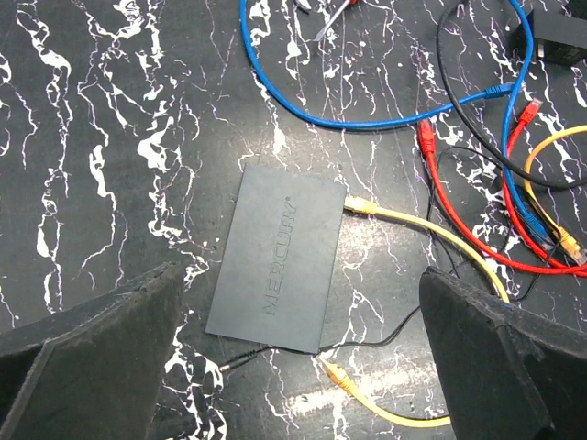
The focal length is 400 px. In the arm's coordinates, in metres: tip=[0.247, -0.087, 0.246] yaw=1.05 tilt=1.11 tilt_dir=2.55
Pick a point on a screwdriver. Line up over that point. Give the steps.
Screwdriver: pixel (334, 18)
Spot straight below the gripper: (268, 297)
Offset right in the image ≈ 0.066 m
Offset up in the image ≈ 0.305 m
Image right, in the arm's axes = (cos(yaw), sin(yaw)) = (cos(1.05), sin(1.05)) = (0.498, 0.867)
Image up, in the arm's axes = (-sin(yaw), cos(yaw)) = (-0.867, 0.498)
Move = offset right * image right + offset up * image up = 0.066 * (0.498, 0.867) + 0.305 * (-0.867, 0.498) = (-0.232, 0.209) m
Goal = tip + move = (0.247, -0.087) + (-0.232, 0.209) = (0.015, 0.122) m
Distance to move = sqrt((-0.232)^2 + 0.209^2) = 0.312 m
Lined up before moving (within 0.02 m)? 0.312 >= 0.02, so no
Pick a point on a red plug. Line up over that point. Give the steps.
Red plug: pixel (426, 127)
Spot straight below the gripper: (268, 297)
Offset right in the image ≈ 0.164 m
Offset up in the image ≈ 0.182 m
Image right, in the arm's axes = (cos(yaw), sin(yaw)) = (cos(1.05), sin(1.05)) = (0.498, 0.867)
Image up, in the arm's axes = (-sin(yaw), cos(yaw)) = (-0.867, 0.498)
Move = offset right * image right + offset up * image up = 0.164 * (0.498, 0.867) + 0.182 * (-0.867, 0.498) = (-0.076, 0.233) m
Goal = tip + move = (0.247, -0.087) + (-0.076, 0.233) = (0.171, 0.146) m
Distance to move = sqrt((-0.076)^2 + 0.233^2) = 0.245 m
Lined up before moving (within 0.02 m)? 0.245 >= 0.02, so no
